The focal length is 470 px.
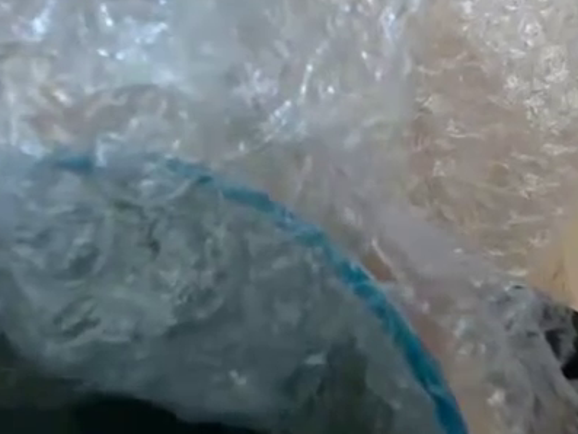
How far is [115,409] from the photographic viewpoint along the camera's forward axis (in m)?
0.040

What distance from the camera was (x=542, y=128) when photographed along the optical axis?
0.461 ft

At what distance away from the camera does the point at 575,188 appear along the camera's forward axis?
138mm

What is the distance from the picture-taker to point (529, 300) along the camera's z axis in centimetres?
8.3

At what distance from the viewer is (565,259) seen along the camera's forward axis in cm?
13.6
